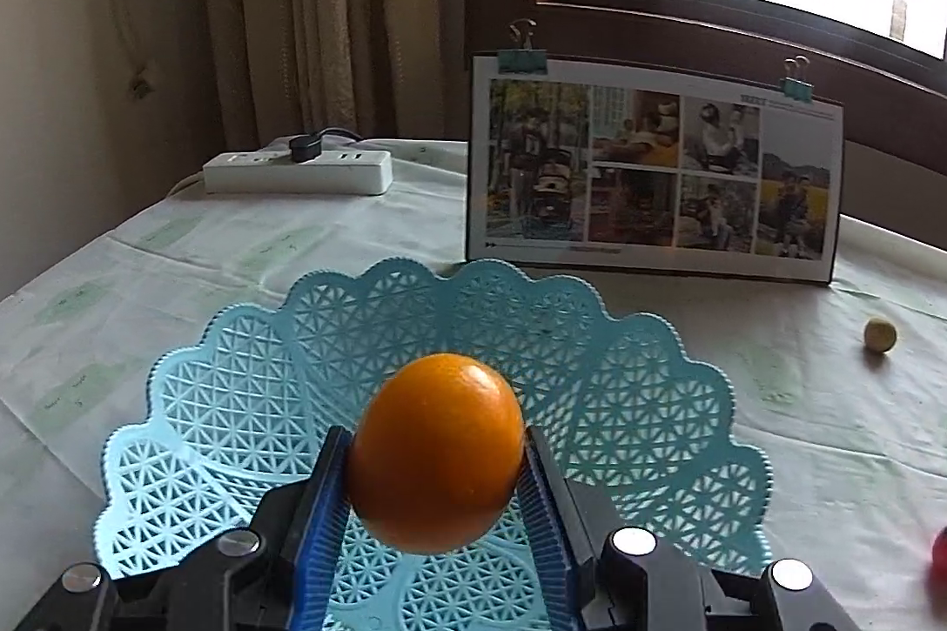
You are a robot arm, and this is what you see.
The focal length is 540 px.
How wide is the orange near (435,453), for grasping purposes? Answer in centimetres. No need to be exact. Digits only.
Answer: 4
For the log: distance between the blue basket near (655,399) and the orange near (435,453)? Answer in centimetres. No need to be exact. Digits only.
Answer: 13
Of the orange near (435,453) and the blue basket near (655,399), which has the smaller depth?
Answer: orange
